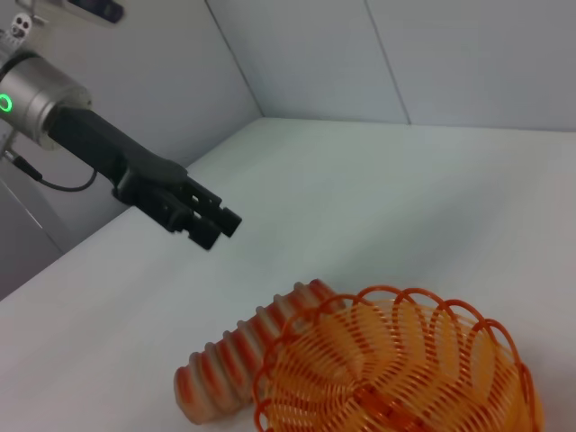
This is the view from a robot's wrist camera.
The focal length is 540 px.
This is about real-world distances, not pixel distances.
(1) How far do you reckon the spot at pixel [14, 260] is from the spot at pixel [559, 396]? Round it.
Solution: about 89 cm
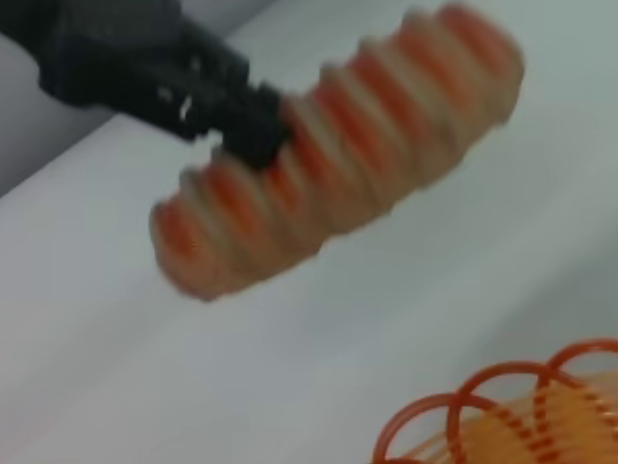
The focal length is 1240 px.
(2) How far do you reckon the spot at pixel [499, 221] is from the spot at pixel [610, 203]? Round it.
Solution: about 6 cm
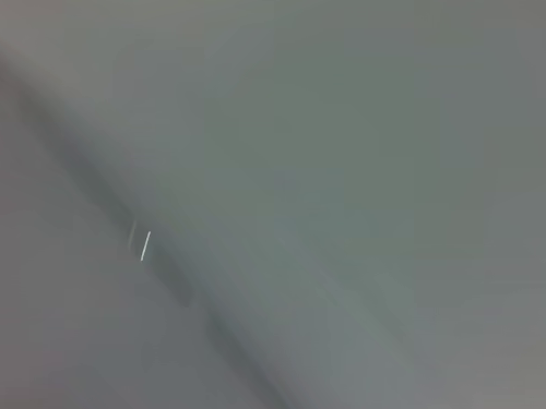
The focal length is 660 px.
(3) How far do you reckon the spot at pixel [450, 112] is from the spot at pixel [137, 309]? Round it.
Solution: about 29 cm
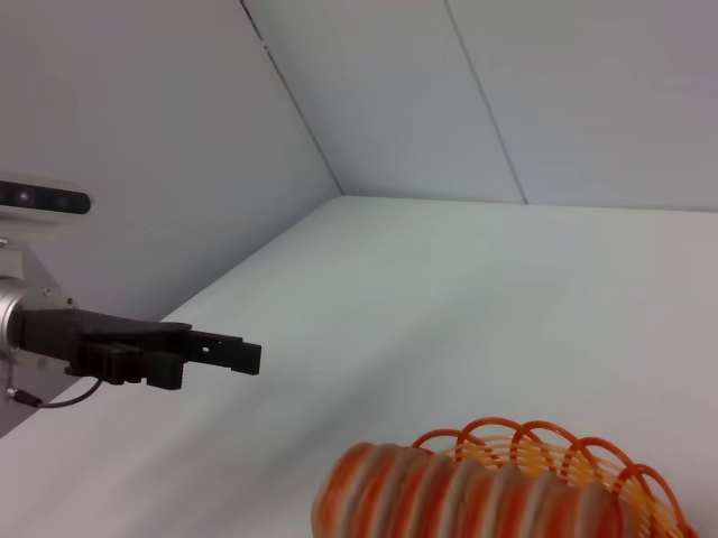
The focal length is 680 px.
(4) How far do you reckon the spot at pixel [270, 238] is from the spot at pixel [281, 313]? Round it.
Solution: about 28 cm
